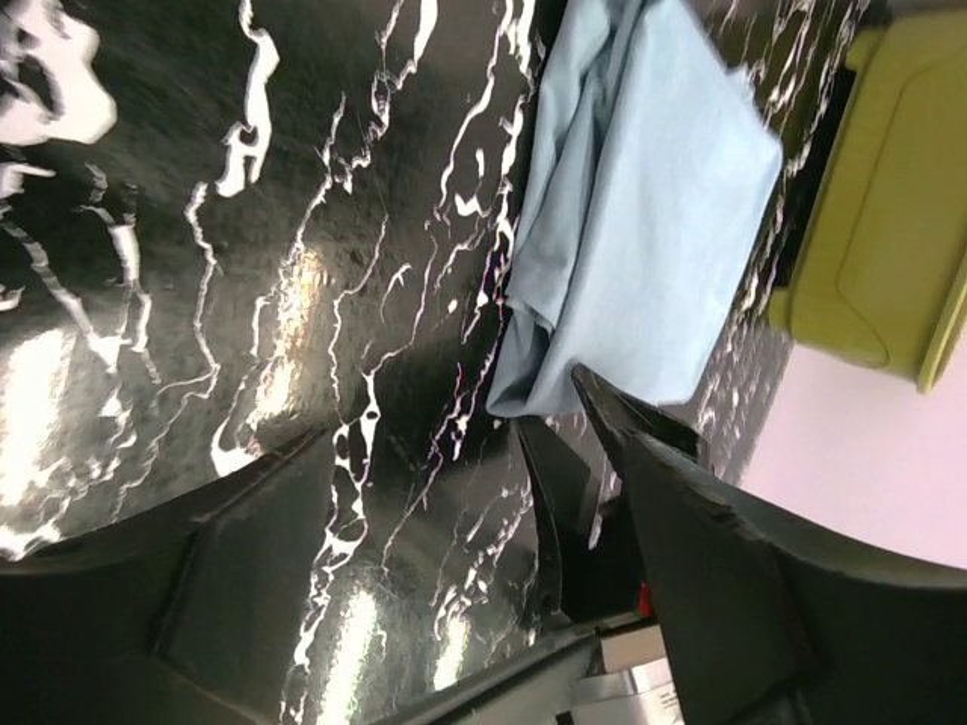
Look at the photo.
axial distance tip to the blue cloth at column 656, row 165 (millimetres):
225
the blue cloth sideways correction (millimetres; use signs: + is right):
+98
